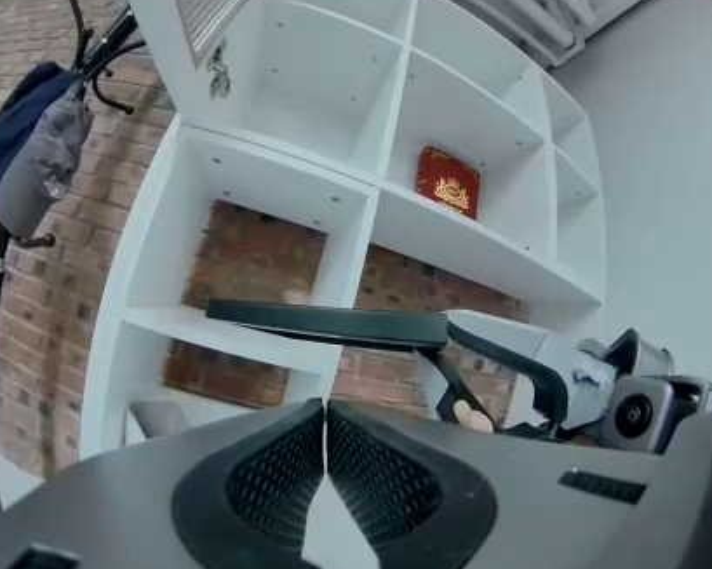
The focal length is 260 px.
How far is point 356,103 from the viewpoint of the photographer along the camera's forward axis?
0.59 metres

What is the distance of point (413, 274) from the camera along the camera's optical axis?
75.0 centimetres

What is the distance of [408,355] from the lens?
2.410ft

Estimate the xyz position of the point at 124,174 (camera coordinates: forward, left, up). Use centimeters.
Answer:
(48.8, 58.1, 28.3)

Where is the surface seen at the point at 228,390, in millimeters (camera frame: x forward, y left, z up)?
(562, 300, -260)

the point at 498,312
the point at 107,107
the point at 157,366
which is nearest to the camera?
the point at 157,366

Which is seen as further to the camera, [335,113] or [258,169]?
[335,113]

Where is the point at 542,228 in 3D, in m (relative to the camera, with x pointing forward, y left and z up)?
(0.533, -0.421, 0.122)

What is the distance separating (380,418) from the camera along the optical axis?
0.09 meters

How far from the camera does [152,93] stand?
0.51 metres

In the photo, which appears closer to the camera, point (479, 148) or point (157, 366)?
point (157, 366)

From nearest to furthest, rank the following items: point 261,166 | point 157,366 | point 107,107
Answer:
point 261,166 → point 157,366 → point 107,107

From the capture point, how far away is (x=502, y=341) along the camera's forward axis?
0.464ft

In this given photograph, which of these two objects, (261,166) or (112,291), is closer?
(112,291)

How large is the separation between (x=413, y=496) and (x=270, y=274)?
1.955ft

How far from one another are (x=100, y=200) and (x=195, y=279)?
342mm

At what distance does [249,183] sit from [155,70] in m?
0.62

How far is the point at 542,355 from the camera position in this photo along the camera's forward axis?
132 mm

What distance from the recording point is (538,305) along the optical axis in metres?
0.81

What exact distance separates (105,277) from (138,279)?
0.38 m

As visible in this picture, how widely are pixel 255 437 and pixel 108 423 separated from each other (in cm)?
36.8

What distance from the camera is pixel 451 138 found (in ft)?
2.10

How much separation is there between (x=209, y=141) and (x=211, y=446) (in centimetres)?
36.0
